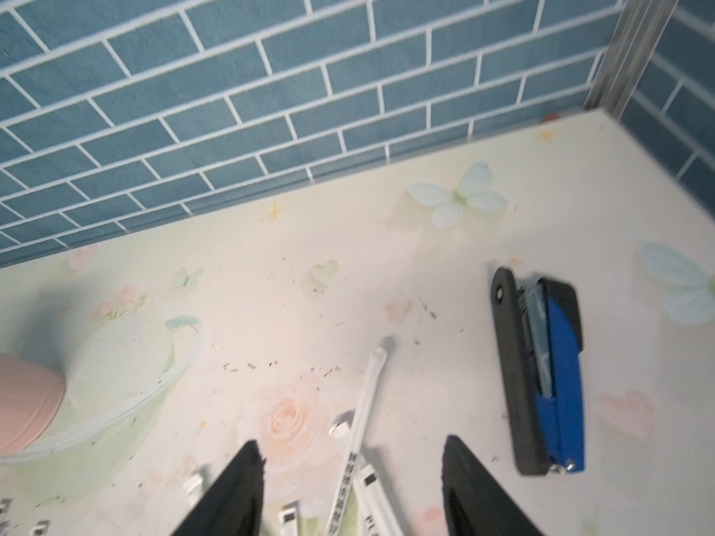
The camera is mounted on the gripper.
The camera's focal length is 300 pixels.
Pixel x=290, y=271 and the long straw at x=369, y=387: distance (millimeters)?

Approximately 180 mm.

Is the long straw at x=369, y=387 located more distant from the camera compared to the blue-and-black stapler at x=544, y=370? (yes/no)

Yes.

In this picture, how far from the camera is pixel x=611, y=241 (millimeters)?

Approximately 332 mm.

How far from the camera would you say pixel x=176, y=65 is (millimeters)?

Approximately 355 mm.

Which one's further back, pixel x=290, y=271 or pixel x=683, y=517?

Pixel x=290, y=271.

How far does pixel x=549, y=209 lie from the point of view of this shot (millimeters)?

Approximately 373 mm.

Estimate how far from the lens pixel x=221, y=34 is. Give it in millimeters.

Approximately 336 mm.

Estimate the distance from the camera to pixel x=146, y=165. Give it in millimeters.

Approximately 450 mm.

